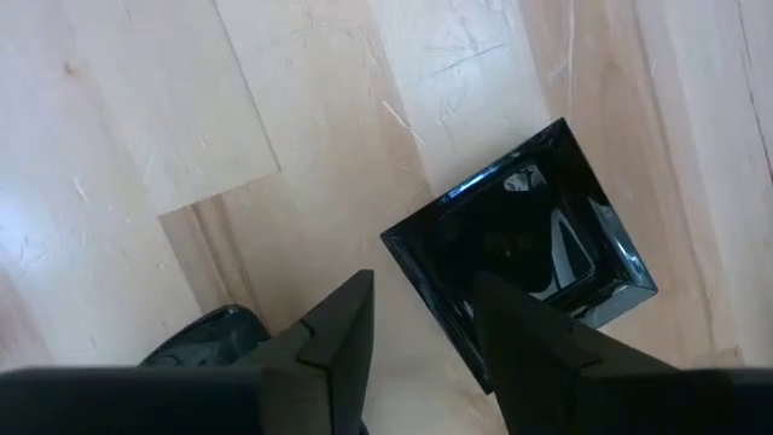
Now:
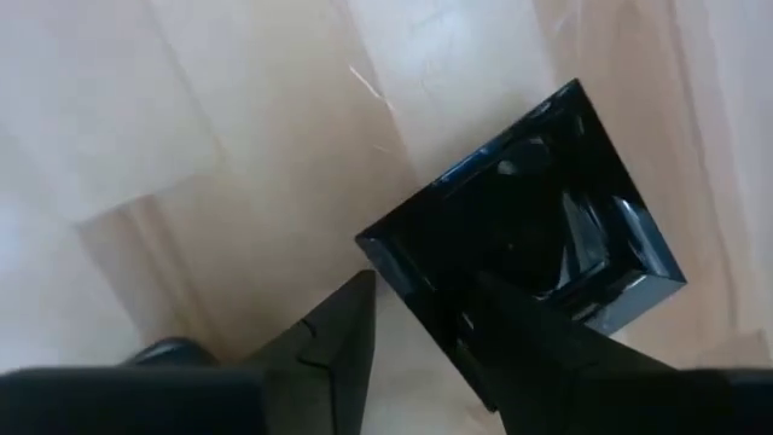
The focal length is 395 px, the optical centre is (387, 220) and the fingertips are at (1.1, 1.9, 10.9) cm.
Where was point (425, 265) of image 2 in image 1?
[437, 263]
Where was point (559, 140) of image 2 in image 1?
[549, 165]
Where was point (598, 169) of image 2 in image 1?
[579, 191]
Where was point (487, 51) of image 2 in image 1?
[493, 94]
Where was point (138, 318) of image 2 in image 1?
[198, 292]
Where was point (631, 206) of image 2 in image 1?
[609, 222]
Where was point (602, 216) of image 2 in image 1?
[587, 231]
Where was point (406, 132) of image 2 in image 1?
[425, 154]
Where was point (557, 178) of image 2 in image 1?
[547, 197]
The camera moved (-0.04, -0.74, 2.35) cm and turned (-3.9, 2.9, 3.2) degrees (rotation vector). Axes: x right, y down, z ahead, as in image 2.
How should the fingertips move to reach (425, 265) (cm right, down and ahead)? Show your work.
Same point in image 1: (437, 263)
Lens distortion: small
Without the rotation = (437, 263) rotated by (3.9, -2.9, -3.2) degrees = (418, 234)
Shift in y = 234 - 265 = -31 px
Pixels from centre = 234 - 220 = 14 px
Depth = (focal length × move down - pixels from centre × move ahead) / shift = (395 × (-0.74) - 14 × 2.35) / (-31) = (-292.3 - 32.9) / (-31) = -325.2 / (-31) = 10.5 cm
Right of the camera = (x - centre x) × depth / focal length = (425 - 387) × 10.5 / 395 = 1.0 cm
Down from the camera = (y - centre y) × depth / focal length = (265 - 220) × 10.5 / 395 = 1.2 cm
Offset = (right, down, depth) - fingertips = (1.0, 1.2, 10.5) - (1.1, 1.9, 10.9) = (-0.1, -0.7, -0.4) cm
If I closed now, would that point be between the fingertips? yes
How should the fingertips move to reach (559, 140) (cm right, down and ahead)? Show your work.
Same point in image 1: (549, 165)
Lens distortion: small
Without the rotation = (549, 165) rotated by (3.9, -2.9, -3.2) degrees = (524, 130)
Shift in x = 524 - 559 = -35 px
Pixels from centre = 524 - 387 = 137 px
Depth = (focal length × move right - pixels from centre × move ahead) / shift = (395 × (-0.04) - 137 × 2.35) / (-35) = (-15.8 - 321.95) / (-35) = -337.75 / (-35) = 9.7 cm
Right of the camera = (x - centre x) × depth / focal length = (559 - 387) × 9.7 / 395 = 4.2 cm
Down from the camera = (y - centre y) × depth / focal length = (140 - 220) × 9.7 / 395 = -2.0 cm
Offset = (right, down, depth) - fingertips = (4.2, -2.0, 9.7) - (1.1, 1.9, 10.9) = (3.1, -3.9, -1.2) cm
If I closed now, would that point be between the fingertips? no
